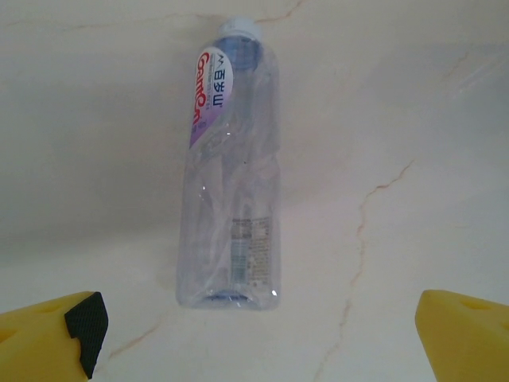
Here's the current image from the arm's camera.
For the fingers to line up with the printed label located at x=215, y=72, the hand should shift 2.5 cm to the left.
Along the tool axis, the printed label located at x=215, y=72 sits beyond the tool tip by 11.9 cm.
The alignment correction needed for the white cap in the gripper's own frame is 0.9 cm to the left and 8.0 cm up.
